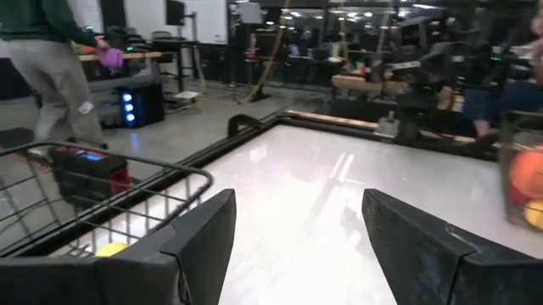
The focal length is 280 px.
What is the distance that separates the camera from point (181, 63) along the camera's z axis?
4364 millimetres

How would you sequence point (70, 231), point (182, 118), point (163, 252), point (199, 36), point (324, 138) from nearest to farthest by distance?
point (163, 252), point (70, 231), point (324, 138), point (182, 118), point (199, 36)

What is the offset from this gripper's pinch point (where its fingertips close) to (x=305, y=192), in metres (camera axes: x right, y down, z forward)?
(0.044, 0.046, 0.361)

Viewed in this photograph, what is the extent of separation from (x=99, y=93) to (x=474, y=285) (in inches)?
151.45

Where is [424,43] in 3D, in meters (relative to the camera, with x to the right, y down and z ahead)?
(0.286, -0.212, 0.518)

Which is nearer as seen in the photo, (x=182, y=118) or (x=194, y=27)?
(x=182, y=118)

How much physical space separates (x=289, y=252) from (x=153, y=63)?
12.665 ft

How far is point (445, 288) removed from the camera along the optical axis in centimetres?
6.2

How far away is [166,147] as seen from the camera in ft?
9.167

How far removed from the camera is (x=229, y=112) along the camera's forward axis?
13.430 ft

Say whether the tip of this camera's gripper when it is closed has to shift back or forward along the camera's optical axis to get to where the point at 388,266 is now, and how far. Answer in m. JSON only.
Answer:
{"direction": "back", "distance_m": 0.023}

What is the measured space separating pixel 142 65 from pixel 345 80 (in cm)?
278.3

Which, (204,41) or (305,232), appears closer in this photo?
(305,232)

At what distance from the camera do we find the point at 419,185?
50.9 cm

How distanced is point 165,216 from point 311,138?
0.438m

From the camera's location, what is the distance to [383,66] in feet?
1.802

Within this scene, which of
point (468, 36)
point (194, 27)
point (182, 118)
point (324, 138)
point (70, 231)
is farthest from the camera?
point (194, 27)

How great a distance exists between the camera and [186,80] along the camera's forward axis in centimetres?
506.3

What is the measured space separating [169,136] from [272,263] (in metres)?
3.020

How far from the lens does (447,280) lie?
6.1 centimetres

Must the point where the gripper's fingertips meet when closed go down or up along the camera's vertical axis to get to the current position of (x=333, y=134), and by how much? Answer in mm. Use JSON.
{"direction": "up", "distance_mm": 77}

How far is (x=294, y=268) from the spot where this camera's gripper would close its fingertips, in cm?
23.2

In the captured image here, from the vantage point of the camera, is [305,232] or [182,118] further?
[182,118]

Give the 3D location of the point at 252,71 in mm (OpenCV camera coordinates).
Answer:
(-372, -1427, 4697)

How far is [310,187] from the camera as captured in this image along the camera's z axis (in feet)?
1.597

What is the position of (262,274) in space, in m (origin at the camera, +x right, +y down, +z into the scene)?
(-0.013, 0.133, 0.305)

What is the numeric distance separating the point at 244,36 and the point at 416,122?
440.4 cm
